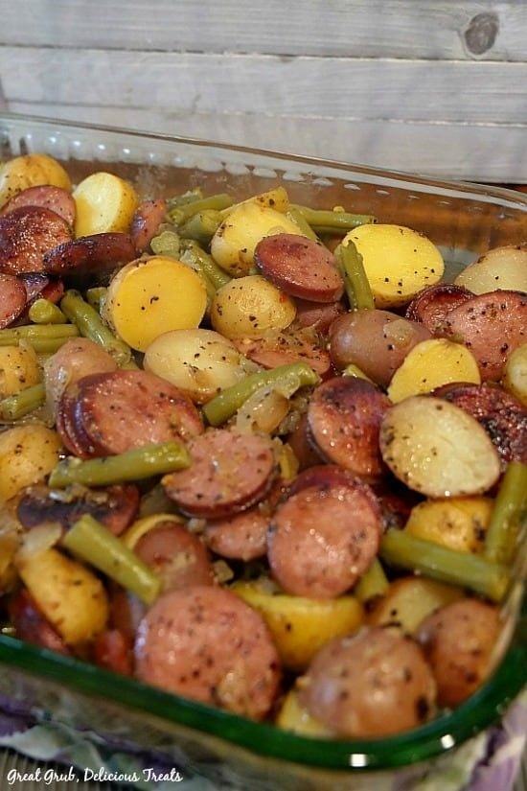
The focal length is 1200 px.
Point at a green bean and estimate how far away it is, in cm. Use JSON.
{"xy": [121, 466], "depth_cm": 32.8}
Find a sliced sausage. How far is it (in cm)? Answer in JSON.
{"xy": [210, 651], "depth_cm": 28.9}
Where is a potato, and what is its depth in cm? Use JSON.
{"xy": [301, 620], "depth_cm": 30.0}
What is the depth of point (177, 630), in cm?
29.0
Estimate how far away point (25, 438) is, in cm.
35.5
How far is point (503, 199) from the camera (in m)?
0.437
